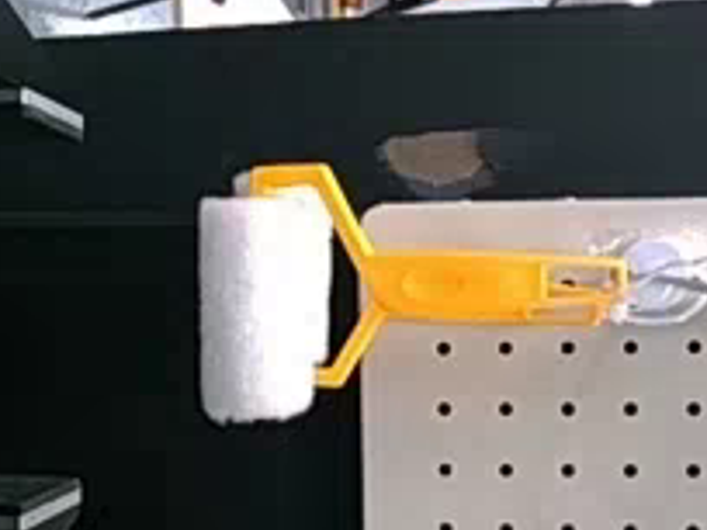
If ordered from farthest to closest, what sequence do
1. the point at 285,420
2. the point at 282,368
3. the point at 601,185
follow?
1. the point at 285,420
2. the point at 601,185
3. the point at 282,368

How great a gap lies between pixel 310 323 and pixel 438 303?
0.170 ft

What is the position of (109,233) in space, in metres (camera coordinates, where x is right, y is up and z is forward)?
(-0.136, 0.017, 0.431)

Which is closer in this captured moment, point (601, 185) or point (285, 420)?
point (601, 185)

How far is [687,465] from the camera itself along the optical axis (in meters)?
0.335

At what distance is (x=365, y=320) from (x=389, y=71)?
15.7cm

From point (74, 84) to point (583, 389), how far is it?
32.1 cm

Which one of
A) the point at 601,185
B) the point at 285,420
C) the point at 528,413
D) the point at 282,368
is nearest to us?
the point at 282,368

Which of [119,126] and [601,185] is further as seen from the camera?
[119,126]

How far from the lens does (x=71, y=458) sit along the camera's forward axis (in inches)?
17.31

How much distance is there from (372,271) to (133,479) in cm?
23.9

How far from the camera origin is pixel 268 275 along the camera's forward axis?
27.3 centimetres

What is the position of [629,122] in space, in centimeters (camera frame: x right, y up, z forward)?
(14.1, 7.3, 38.0)

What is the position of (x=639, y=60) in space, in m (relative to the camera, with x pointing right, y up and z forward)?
(0.146, 0.105, 0.380)

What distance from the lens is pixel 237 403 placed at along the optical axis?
0.274m

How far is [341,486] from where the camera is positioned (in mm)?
408

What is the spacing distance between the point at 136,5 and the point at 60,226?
7.768 ft

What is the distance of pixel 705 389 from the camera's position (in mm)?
334

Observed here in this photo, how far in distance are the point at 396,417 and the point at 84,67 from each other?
0.261 meters

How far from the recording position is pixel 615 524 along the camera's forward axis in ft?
1.114

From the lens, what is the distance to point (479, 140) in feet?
1.293

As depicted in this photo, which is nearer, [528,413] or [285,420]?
[528,413]

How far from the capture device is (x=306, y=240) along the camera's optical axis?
28.2 cm
